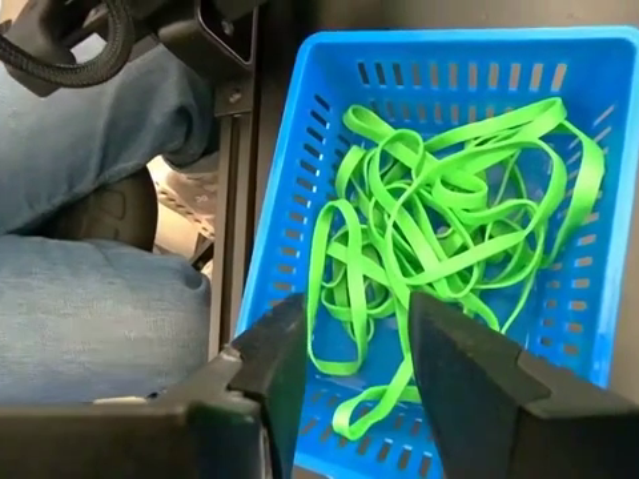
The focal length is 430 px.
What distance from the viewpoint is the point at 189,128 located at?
55.5cm

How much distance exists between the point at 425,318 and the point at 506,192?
110 mm

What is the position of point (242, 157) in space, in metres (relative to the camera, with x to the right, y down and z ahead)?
(-0.042, -0.045, 0.235)

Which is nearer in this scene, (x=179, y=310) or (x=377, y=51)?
(x=377, y=51)

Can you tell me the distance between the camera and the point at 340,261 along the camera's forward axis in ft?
0.622

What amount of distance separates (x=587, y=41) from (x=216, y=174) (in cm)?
77.6

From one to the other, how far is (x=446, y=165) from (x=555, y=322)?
0.070 m

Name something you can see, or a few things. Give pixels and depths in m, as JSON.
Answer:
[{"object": "blue basket", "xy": [290, 174], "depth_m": 0.168}]

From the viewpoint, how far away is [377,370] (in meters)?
0.191

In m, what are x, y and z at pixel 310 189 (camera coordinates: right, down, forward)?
(-0.004, -0.021, 0.182)

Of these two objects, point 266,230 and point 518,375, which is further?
point 266,230

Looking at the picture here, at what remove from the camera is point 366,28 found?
0.223m

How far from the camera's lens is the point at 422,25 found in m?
0.212

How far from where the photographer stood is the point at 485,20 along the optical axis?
0.202 m

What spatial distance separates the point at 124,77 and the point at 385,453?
1.539ft

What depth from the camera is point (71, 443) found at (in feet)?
0.112

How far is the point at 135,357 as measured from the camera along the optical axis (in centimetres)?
44.5

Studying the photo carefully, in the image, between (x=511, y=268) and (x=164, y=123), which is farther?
(x=164, y=123)
